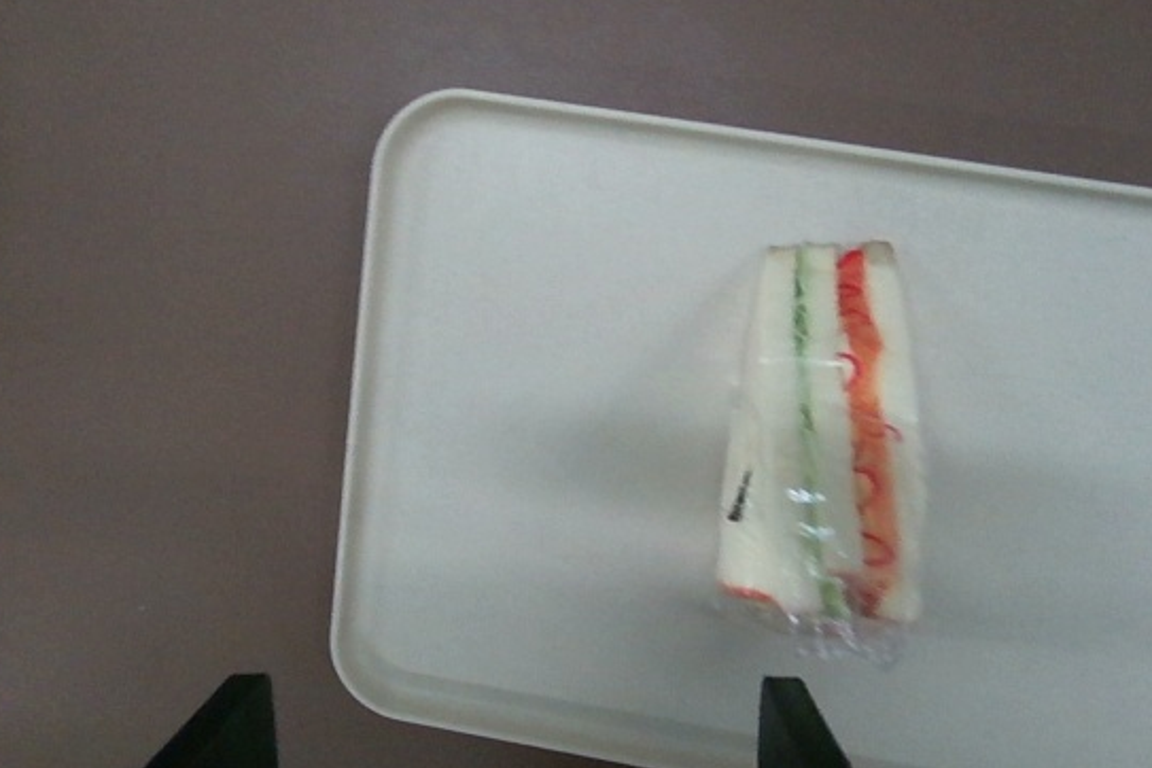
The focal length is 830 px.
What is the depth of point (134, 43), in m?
0.33
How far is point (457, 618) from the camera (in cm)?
36.4
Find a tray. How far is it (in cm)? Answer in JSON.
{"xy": [539, 435], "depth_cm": 34.4}
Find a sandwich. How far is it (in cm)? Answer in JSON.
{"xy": [830, 444], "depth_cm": 26.9}
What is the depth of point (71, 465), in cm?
37.1
